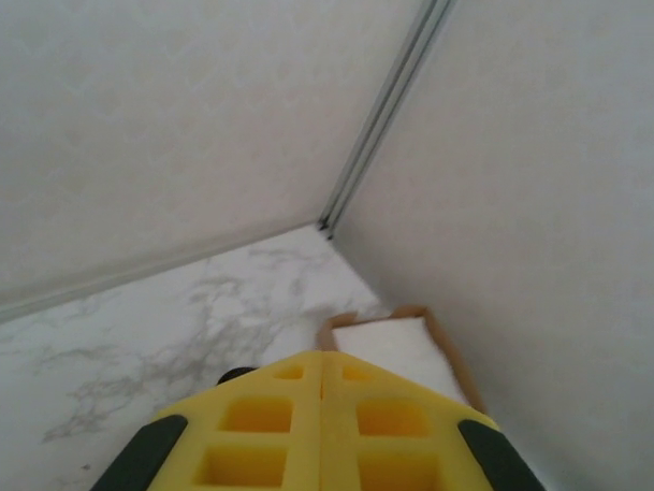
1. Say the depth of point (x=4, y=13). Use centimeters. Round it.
32
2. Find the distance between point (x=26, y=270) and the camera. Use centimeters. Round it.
52
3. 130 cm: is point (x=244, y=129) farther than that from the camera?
no
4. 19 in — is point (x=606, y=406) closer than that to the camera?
no
